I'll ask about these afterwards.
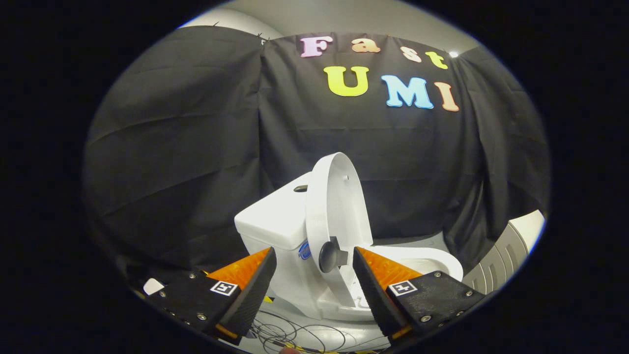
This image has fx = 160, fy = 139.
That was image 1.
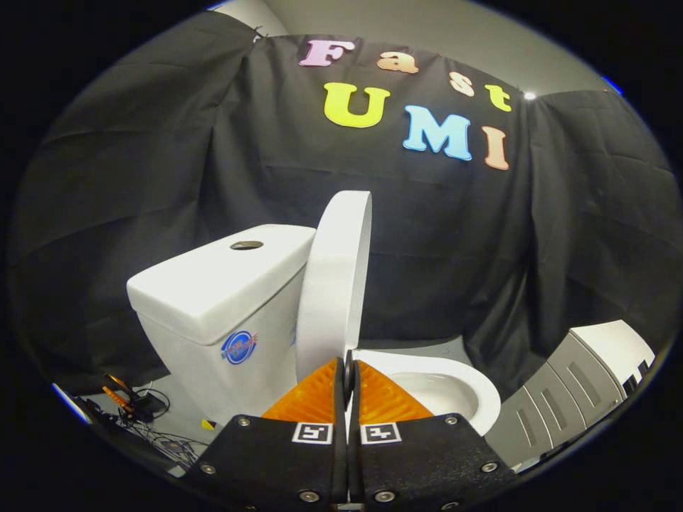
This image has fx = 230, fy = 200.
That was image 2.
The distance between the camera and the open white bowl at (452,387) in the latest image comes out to 43.2 cm.
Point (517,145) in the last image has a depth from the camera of 94.6 cm.
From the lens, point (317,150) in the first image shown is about 108.2 cm away.
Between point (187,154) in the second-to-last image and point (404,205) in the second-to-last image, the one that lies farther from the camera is point (404,205) in the second-to-last image.
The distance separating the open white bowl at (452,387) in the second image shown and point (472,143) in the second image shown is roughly 126.6 cm.
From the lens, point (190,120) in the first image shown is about 57.6 cm away.
